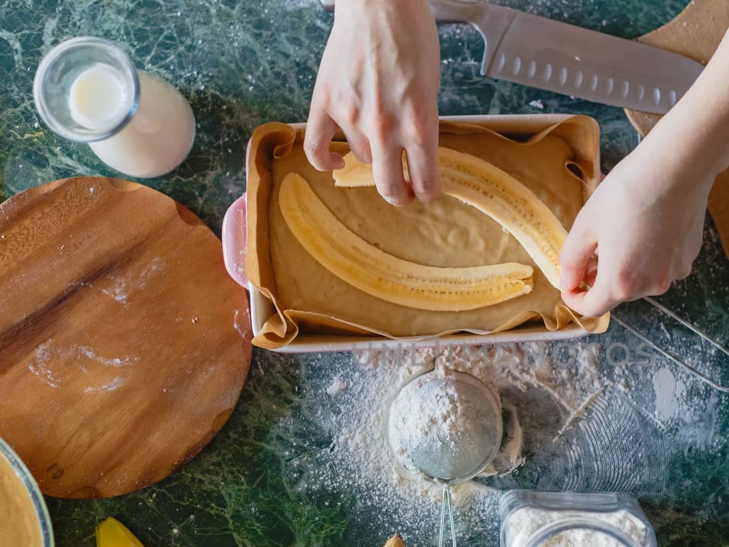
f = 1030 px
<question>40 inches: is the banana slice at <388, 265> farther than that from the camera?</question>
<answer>no</answer>
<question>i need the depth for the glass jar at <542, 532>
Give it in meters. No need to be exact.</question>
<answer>That's 0.59 meters.</answer>
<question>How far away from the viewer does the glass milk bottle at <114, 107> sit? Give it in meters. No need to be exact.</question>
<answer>Its depth is about 0.62 meters.</answer>
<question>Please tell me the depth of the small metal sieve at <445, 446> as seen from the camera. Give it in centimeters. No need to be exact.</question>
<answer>Roughly 64 centimeters from the viewpoint.</answer>
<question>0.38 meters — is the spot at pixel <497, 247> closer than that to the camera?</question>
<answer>no</answer>
